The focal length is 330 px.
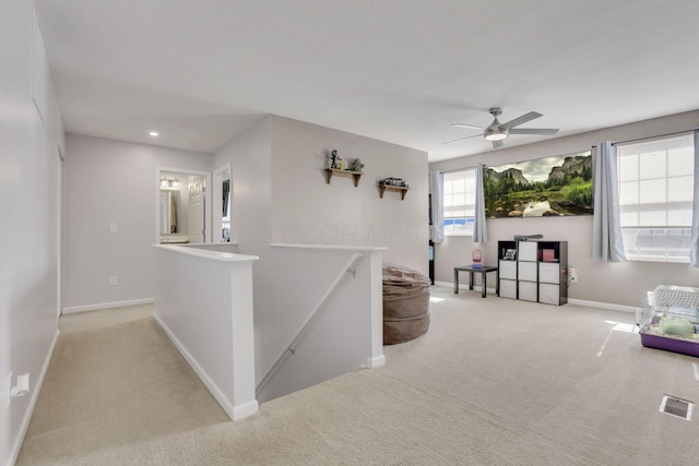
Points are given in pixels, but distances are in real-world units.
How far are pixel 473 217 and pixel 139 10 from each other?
18.2 feet

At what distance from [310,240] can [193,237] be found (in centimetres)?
313

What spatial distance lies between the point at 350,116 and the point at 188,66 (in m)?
1.84

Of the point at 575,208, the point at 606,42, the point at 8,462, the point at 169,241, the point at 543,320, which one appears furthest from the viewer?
the point at 169,241

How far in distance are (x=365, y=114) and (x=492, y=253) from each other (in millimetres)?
3457

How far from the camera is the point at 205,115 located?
3.88m

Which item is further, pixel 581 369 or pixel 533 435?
pixel 581 369

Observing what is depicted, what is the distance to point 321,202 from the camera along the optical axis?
4367 mm

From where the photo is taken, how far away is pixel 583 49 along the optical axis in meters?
2.52

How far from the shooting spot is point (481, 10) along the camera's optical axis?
208cm

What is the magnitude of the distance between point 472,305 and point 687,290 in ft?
7.56

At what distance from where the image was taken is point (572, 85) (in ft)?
10.4

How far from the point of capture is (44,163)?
2574mm

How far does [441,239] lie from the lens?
6.50 meters

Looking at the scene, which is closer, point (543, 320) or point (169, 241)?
point (543, 320)

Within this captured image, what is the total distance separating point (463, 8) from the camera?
2.06 m

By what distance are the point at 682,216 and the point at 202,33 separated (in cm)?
540

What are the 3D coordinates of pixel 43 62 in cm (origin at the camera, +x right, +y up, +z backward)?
(-222, 124, -240)

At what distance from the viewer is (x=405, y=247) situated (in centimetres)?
557

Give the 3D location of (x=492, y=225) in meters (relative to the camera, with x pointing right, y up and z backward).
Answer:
(2.51, 0.13, -5.82)

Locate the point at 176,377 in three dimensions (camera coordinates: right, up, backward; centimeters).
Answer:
(-131, -109, -251)

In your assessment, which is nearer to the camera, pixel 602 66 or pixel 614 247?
pixel 602 66

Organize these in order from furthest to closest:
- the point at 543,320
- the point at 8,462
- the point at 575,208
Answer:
the point at 575,208 → the point at 543,320 → the point at 8,462
